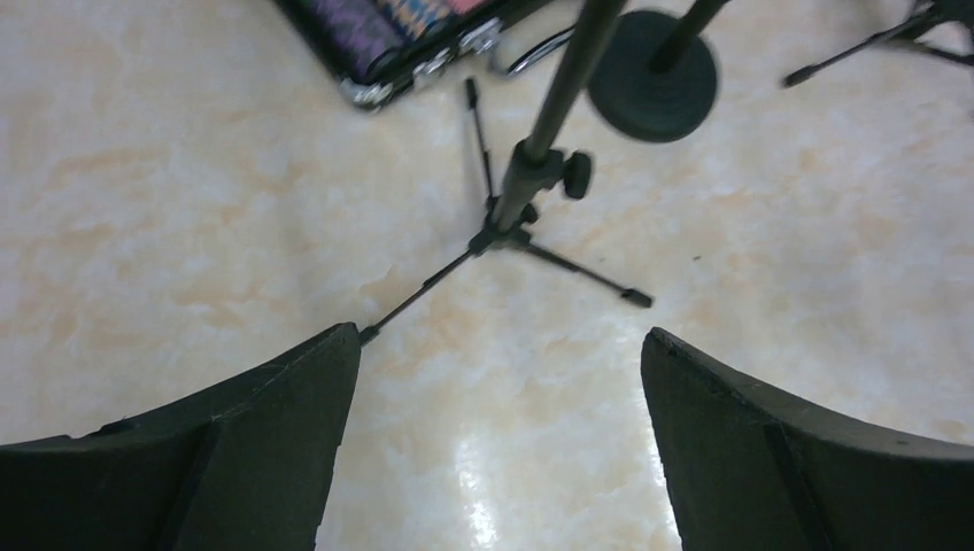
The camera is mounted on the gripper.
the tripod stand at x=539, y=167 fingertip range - 9 cm.
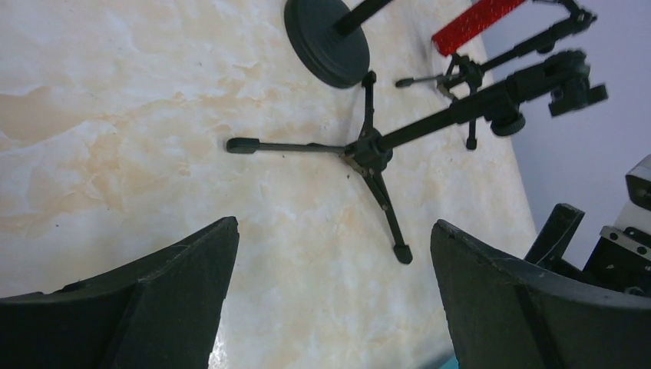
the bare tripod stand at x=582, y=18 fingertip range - 42 cm.
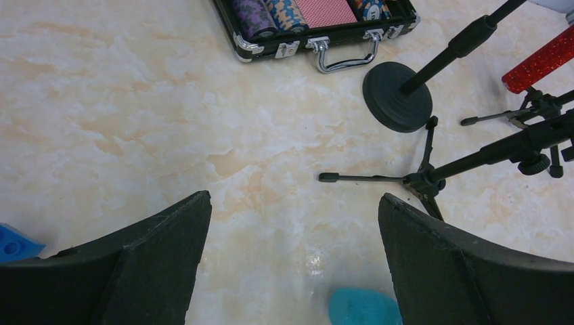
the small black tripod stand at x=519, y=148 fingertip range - 22 cm.
